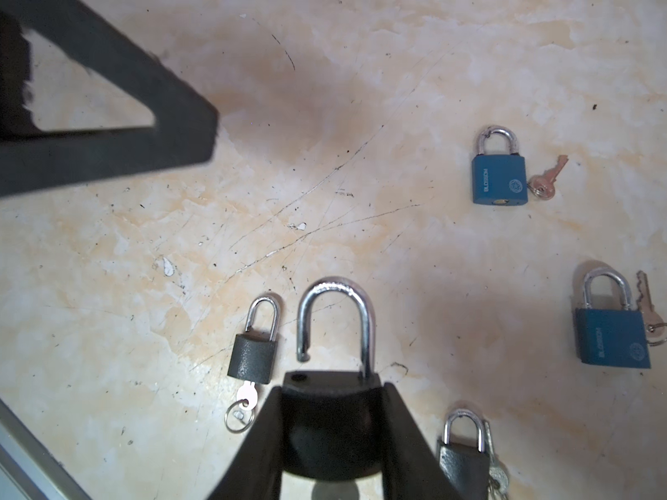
**How wide must the gripper open to fit around the large grey padlock at 254,351?
(A) 28 mm
(B) 46 mm**
(A)

**Compute the depth of the key at 540,184 in camera coordinates.
(A) 221 mm
(B) 118 mm
(C) 63 mm**
(A)

**The black padlock at 462,461 is how far from the camera?
(A) 179 mm
(B) 286 mm**
(A)

**How far into the scene is the large grey padlock at 254,351, counting from the camera?
(A) 111 mm
(B) 60 mm
(C) 206 mm
(D) 33 mm**
(C)

